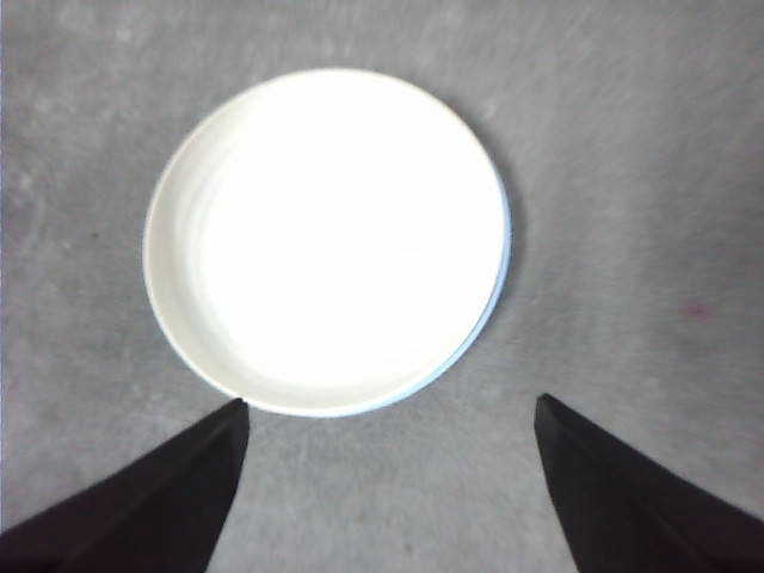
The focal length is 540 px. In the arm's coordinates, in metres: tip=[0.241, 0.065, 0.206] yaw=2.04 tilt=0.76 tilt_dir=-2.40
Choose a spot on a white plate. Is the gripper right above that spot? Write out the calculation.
White plate: pixel (324, 239)
Spot straight below the gripper: (475, 455)
Gap right in the image ~ -0.085 m
Gap up in the image ~ 0.127 m
Image right, in the arm's axes = (cos(yaw), sin(yaw)) = (cos(2.04), sin(2.04)) = (-0.452, 0.892)
Image up, in the arm's axes = (-sin(yaw), cos(yaw)) = (-0.892, -0.452)
Move = gap right * image right + gap up * image up = -0.085 * (-0.452, 0.892) + 0.127 * (-0.892, -0.452) = (-0.075, -0.133) m
Target = tip + move = (0.241, 0.065) + (-0.075, -0.133) = (0.166, -0.068) m
Length of the move = sqrt((-0.075)**2 + (-0.133)**2) = 0.153 m
Lined up (within 0.02 m)? 0.153 >= 0.02, so no
